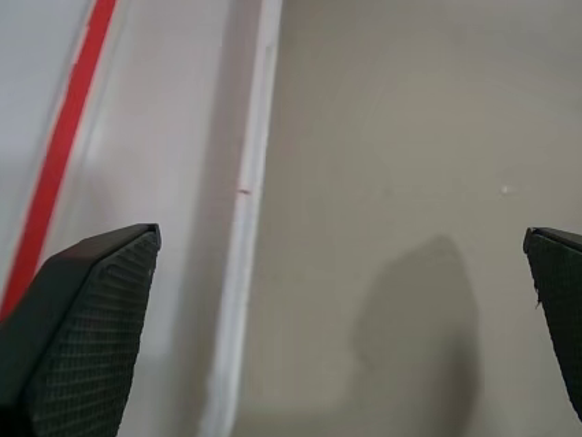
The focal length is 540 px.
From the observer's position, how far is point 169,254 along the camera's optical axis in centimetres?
11.4

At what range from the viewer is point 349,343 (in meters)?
0.108

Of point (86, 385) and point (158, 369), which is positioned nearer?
point (86, 385)

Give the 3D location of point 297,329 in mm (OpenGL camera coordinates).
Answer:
(1, -22, -108)

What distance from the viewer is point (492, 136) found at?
5.07 inches

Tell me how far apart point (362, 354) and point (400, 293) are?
1.5 cm

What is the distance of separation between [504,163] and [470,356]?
0.154 feet

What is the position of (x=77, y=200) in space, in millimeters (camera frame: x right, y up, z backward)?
(-45, 4, -115)

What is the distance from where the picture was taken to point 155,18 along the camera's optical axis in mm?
137

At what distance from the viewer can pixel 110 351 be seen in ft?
0.250

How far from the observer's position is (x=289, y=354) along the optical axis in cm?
10.6

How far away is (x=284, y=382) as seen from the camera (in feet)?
0.341

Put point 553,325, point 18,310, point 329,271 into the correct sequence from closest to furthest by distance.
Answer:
point 18,310 → point 553,325 → point 329,271

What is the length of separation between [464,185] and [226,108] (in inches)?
2.31

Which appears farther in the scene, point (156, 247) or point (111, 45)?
point (111, 45)

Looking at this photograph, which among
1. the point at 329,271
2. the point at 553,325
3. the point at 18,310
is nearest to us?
the point at 18,310

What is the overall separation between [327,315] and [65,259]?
53mm

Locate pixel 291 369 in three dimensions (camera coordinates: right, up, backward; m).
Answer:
(0.000, -0.029, -0.105)

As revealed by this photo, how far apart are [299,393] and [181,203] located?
0.155 ft

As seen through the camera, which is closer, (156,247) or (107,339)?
(107,339)

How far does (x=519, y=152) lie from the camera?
128mm

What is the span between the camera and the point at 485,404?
0.105 metres

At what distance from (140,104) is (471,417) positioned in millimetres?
99
